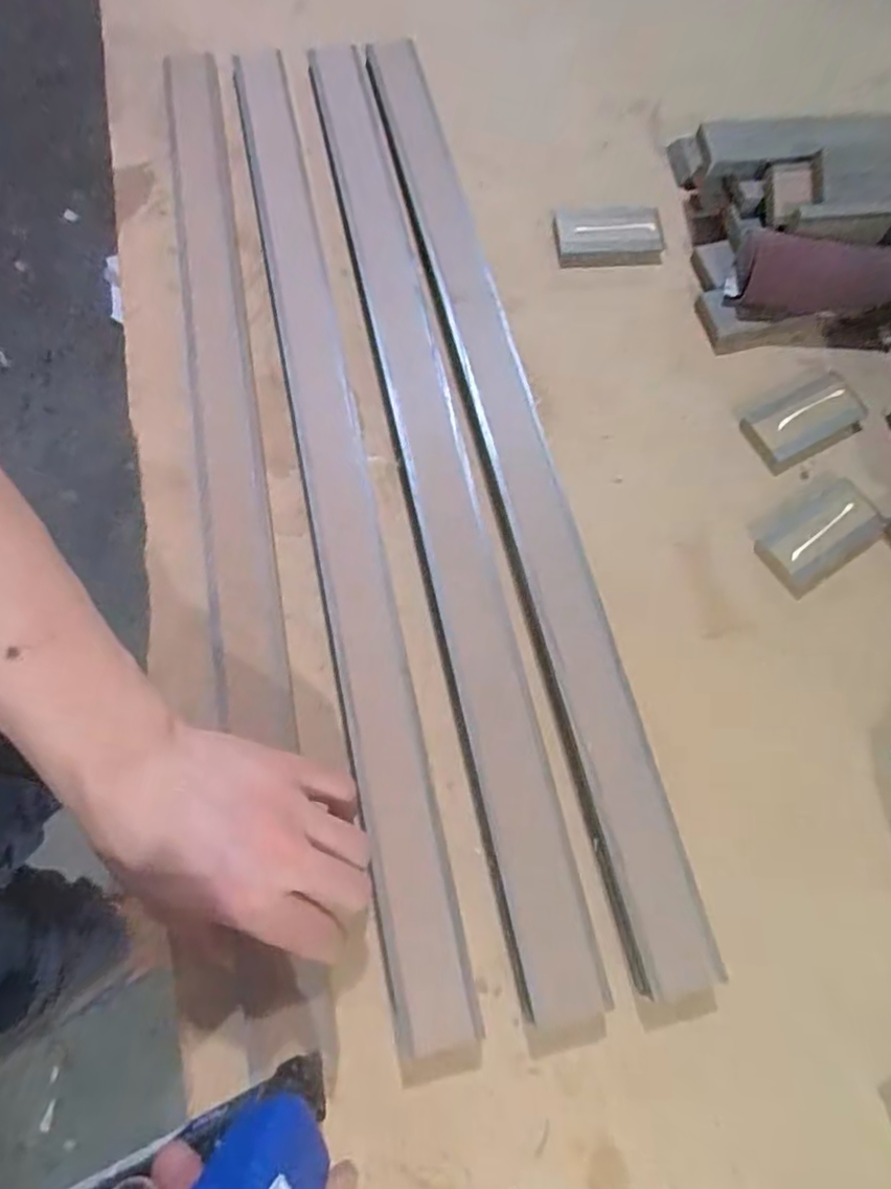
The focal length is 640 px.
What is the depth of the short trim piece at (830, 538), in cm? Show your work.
Edges: (769, 569), (865, 495)
Physical size ~ 8.0 cm
Apparent size = sqrt((865 - 769)**2 + (569 - 495)**2) = 121 px
Distance = focal length * physical size / apparent size = 640 * 8.0 / 121 = 42.3 cm
